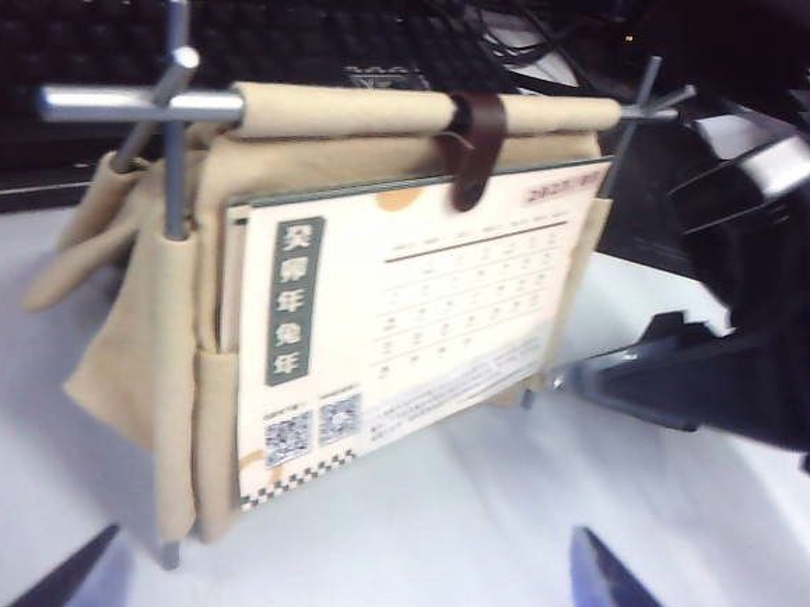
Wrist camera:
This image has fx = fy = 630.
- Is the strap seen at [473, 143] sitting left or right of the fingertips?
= right
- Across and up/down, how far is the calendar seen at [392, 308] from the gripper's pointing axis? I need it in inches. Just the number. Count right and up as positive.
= 0.1, -1.4
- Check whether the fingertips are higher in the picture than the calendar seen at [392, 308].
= no
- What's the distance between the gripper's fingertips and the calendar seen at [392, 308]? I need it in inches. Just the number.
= 5.1
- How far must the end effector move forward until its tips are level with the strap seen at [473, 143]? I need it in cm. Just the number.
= 12.8
